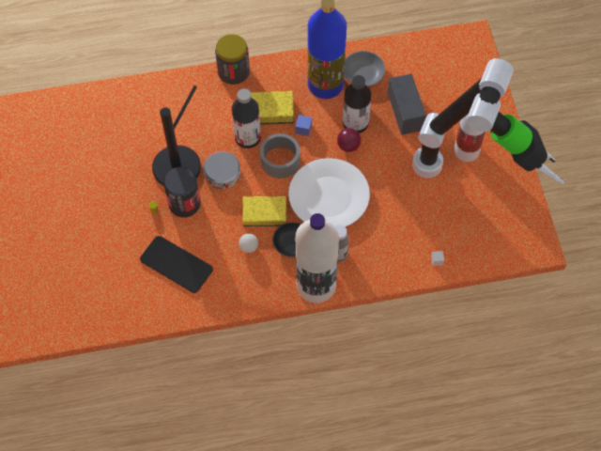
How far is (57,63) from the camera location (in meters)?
3.71

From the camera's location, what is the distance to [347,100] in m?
2.53

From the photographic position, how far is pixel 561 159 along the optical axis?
353.2cm

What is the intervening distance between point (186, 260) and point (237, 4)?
158.0 centimetres

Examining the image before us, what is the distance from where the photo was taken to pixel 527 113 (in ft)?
11.85

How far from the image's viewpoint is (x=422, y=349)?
127.72 inches

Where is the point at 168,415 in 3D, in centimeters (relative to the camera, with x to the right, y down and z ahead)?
(-37.4, 53.9, 315.7)

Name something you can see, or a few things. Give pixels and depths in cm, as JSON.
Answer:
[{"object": "bowl", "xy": [364, 67], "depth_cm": 271.8}, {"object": "block", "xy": [406, 103], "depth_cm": 259.5}]

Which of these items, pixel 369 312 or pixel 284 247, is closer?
pixel 284 247

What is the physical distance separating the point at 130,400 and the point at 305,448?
520 mm

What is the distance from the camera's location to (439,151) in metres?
2.58

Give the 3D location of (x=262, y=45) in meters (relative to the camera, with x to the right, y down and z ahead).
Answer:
(-0.128, -0.604, 3.739)

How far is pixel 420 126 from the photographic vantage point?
2617 mm

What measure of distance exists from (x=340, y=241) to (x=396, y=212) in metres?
0.20

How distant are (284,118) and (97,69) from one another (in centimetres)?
127.3

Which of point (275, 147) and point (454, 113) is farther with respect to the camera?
point (275, 147)

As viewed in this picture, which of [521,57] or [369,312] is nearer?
[369,312]

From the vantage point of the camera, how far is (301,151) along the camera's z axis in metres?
2.61
